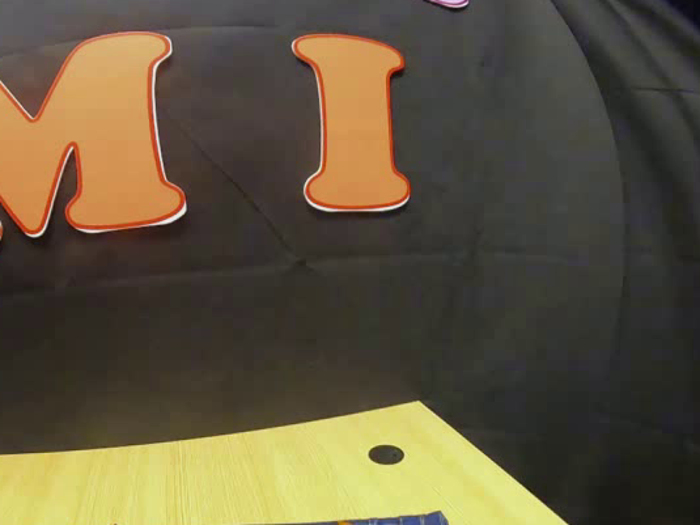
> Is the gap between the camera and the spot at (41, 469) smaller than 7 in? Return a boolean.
False
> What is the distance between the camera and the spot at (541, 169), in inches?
Approx. 27.6 in
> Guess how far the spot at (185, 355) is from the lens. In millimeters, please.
Approx. 534 mm
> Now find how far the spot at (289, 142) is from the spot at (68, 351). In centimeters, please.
Approx. 44.7 cm
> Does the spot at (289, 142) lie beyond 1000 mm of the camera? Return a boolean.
False
